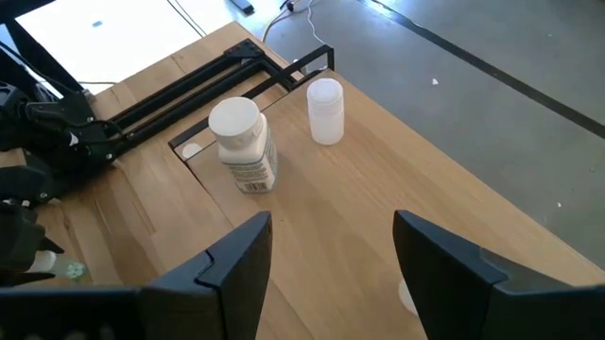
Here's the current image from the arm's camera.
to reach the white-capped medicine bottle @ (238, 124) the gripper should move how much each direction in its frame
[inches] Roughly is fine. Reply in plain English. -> Relative to the gripper's fingertips, the white-capped medicine bottle @ (238, 124) is positioned 2 in to the left, 0 in up and 5 in forward.
